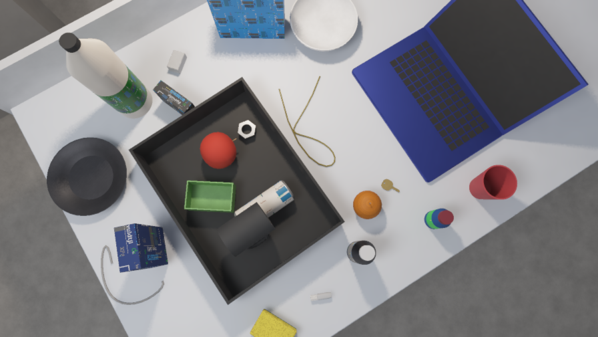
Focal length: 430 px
Taking depth into account, what's the distance between pixel (x=3, y=275) and the plug at (x=321, y=296), in centimeters? Answer: 130.9 centimeters.
Taking depth into account, what's the distance between the bottle at (x=105, y=75) and the cup at (x=494, y=184), in centimeters? Answer: 86.5 centimeters.
Taking depth into account, what's the distance between pixel (x=546, y=122) and the box at (x=140, y=247), in centimeters? Answer: 97.0 centimeters.
Taking depth into account, what's the distance between pixel (x=223, y=115) and pixel (x=421, y=118), in centimeters? Answer: 47.6 centimeters.
